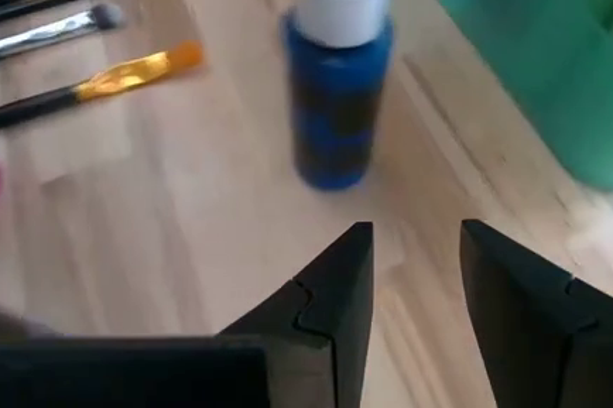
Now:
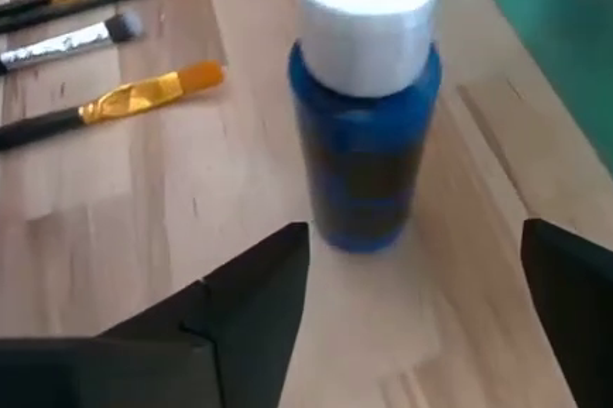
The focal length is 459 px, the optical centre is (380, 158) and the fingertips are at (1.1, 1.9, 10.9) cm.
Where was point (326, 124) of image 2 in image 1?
[312, 71]
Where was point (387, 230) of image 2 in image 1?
[355, 169]
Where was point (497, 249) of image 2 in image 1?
[443, 181]
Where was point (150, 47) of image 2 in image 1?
[132, 33]
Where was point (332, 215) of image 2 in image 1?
[312, 155]
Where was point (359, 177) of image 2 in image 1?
[336, 114]
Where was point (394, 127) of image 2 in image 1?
[361, 71]
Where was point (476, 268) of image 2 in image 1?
[427, 197]
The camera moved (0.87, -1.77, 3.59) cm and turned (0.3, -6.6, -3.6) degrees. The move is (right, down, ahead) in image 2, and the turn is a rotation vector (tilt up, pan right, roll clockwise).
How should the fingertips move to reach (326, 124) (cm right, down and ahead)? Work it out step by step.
In image 1: (312, 71)
Lens distortion: small
Without the rotation = (312, 71) rotated by (-0.3, 6.6, 3.6) degrees = (371, 72)
Disparity in y = 72 − 124 = -52 px
Pixels from centre = 72 − 158 = -86 px
Depth = (focal length × move down − pixels from centre × move ahead) / disparity = (459 × (-1.77) − (-86) × 3.59) / (-52) = (-812.43 − (-308.74)) / (-52) = -503.69 / (-52) = 9.7 cm
Right of the camera = (x − centre x) × depth / focal length = (326 − 380) × 9.7 / 459 = -1.1 cm
Down from the camera = (y − centre y) × depth / focal length = (124 − 158) × 9.7 / 459 = -0.7 cm
Offset = (right, down, depth) − fingertips = (-1.1, -0.7, 9.7) − (1.1, 1.9, 10.9) = (-2.2, -2.6, -1.2) cm
Between the fingers? no
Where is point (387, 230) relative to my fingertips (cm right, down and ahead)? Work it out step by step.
In image 1: (355, 169)
Lens distortion: small
Without the rotation = (355, 169) rotated by (-0.3, 6.6, 3.6) degrees = (407, 171)
Disparity in y = 171 − 230 = -59 px
Pixels from centre = 171 − 158 = 13 px
Depth = (focal length × move down − pixels from centre × move ahead) / disparity = (459 × (-1.77) − 13 × 3.59) / (-59) = (-812.43 − 46.67) / (-59) = -859.1 / (-59) = 14.6 cm
Right of the camera = (x − centre x) × depth / focal length = (387 − 380) × 14.6 / 459 = 0.2 cm
Down from the camera = (y − centre y) × depth / focal length = (230 − 158) × 14.6 / 459 = 2.3 cm
Offset = (right, down, depth) − fingertips = (0.2, 2.3, 14.6) − (1.1, 1.9, 10.9) = (-0.9, 0.4, 3.7) cm
Between the fingers? no
